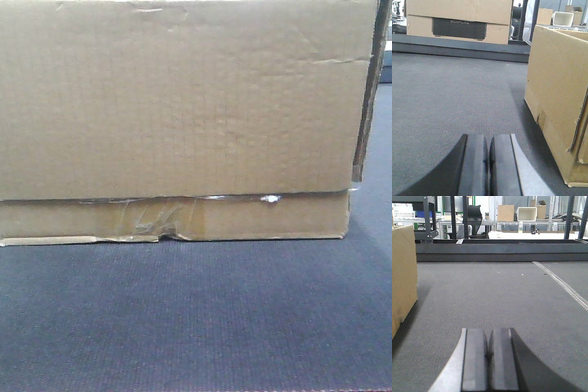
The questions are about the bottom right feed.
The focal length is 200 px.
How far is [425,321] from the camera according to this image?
0.442m

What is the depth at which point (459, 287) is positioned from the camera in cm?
63.3

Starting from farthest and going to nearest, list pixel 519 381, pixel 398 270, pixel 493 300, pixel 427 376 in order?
pixel 493 300 > pixel 398 270 > pixel 427 376 > pixel 519 381

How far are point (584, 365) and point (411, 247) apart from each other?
1.388 feet

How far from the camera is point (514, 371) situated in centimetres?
8.0

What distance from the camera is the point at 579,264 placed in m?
0.900

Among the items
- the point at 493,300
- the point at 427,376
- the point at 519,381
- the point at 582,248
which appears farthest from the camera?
the point at 582,248

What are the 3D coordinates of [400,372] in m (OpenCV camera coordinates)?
(-0.134, 0.117, 0.305)

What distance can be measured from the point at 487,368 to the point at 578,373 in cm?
28.0

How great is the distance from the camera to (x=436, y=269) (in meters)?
0.815

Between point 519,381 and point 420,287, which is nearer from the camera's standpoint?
point 519,381

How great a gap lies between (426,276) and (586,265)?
2.193ft

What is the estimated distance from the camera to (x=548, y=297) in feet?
1.871

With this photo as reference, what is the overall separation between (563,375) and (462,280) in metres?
0.469

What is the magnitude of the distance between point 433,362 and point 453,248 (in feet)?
2.184

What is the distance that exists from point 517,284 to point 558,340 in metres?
0.312

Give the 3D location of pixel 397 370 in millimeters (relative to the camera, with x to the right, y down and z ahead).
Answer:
(-140, 115, 309)

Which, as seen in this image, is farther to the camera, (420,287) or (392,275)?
(420,287)

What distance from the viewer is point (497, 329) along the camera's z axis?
4.16 inches

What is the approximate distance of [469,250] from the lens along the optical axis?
0.917 metres

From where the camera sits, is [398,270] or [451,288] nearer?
[398,270]

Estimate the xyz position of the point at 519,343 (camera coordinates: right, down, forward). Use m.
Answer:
(0.014, 0.024, 0.097)

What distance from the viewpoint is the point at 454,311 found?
48.8 cm
